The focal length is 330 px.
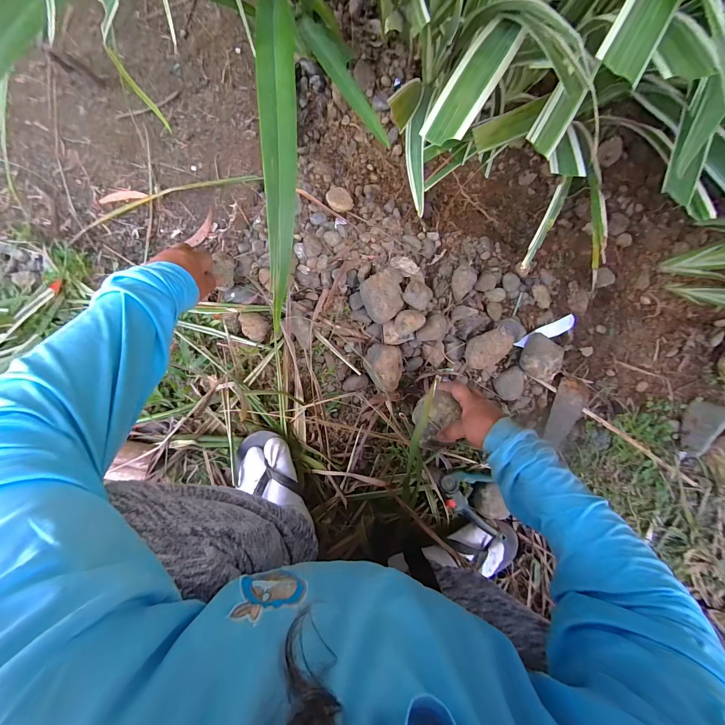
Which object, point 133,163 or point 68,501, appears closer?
point 68,501

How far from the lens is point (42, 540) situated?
0.159m

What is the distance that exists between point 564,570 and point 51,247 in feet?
2.703

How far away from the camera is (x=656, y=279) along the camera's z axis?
587mm

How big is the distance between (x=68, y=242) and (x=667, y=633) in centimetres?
85.0

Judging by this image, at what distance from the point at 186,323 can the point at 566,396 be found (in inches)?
26.36

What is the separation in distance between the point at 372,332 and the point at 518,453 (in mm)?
292

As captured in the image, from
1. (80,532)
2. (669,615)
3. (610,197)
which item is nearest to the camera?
(80,532)

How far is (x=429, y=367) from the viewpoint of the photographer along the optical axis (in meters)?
0.575

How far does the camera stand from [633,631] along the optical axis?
27.1cm

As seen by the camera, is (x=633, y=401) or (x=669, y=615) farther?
(x=633, y=401)

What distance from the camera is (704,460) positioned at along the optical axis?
25.68 inches

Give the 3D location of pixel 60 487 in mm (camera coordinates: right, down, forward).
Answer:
(-168, 69, 181)

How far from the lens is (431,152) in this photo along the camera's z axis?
1.090 feet

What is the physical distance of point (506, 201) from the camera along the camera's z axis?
1.928ft

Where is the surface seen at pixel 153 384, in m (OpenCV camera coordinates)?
(-0.223, 0.023, 0.348)

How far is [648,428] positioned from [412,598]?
0.609 m

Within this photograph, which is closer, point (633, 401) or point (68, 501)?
point (68, 501)

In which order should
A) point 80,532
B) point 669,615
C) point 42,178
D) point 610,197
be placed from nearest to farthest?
point 80,532
point 669,615
point 42,178
point 610,197

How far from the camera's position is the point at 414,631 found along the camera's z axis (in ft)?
0.791

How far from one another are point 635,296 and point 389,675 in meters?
0.715

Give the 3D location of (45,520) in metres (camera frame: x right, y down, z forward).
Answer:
(-0.160, 0.080, 0.165)

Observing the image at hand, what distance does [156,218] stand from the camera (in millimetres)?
520
